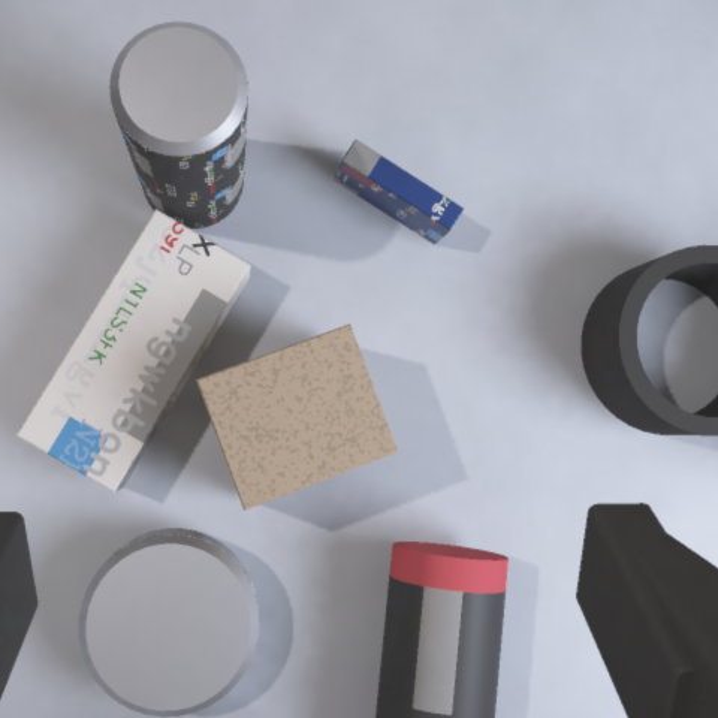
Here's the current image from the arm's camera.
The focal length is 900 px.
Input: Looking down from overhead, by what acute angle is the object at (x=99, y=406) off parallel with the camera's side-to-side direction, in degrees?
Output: Around 60°
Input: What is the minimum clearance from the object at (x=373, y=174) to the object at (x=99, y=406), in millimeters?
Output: Around 69 mm
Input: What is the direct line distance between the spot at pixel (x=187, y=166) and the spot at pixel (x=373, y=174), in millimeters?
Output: Around 120 mm
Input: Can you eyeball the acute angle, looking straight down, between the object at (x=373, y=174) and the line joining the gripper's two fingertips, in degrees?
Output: Around 33°
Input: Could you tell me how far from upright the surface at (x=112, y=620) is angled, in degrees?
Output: Around 90°
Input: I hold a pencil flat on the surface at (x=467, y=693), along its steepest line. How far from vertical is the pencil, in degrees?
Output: Around 75°
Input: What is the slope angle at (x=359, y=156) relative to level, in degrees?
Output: Around 0°
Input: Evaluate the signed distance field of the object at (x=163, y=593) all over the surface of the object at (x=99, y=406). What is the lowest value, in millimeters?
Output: Around 25 mm
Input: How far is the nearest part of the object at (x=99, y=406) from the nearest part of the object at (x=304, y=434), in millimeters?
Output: Around 8 mm
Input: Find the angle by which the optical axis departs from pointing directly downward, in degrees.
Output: Around 9°
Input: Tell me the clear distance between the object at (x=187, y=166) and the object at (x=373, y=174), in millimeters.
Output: Around 48 mm
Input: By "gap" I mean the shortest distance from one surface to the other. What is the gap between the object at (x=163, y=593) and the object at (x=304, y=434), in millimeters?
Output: Around 24 mm
